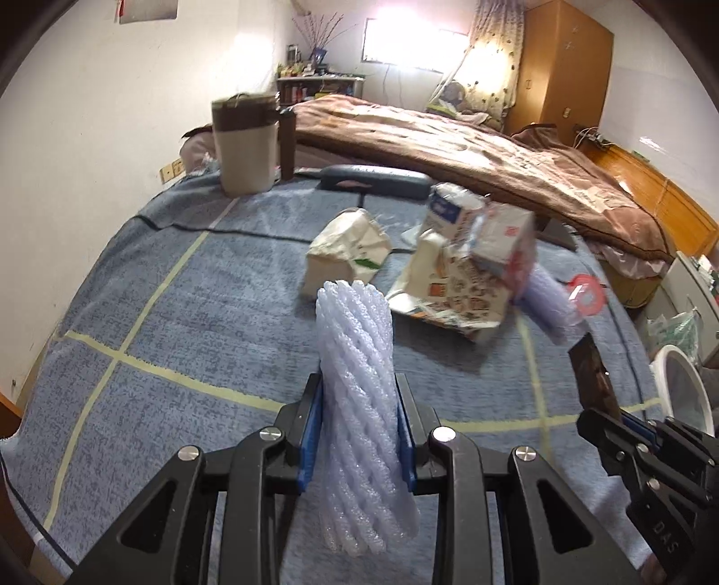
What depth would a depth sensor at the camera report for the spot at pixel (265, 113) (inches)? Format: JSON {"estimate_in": 9.6}
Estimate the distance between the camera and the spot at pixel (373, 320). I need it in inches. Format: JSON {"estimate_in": 4.6}
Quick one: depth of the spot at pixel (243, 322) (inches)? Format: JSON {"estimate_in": 7.3}
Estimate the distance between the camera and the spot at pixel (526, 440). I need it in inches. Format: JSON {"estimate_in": 5.5}
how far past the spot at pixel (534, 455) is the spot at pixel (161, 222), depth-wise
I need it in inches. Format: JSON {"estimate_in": 7.4}
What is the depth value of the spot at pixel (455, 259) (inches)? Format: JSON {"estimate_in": 7.5}
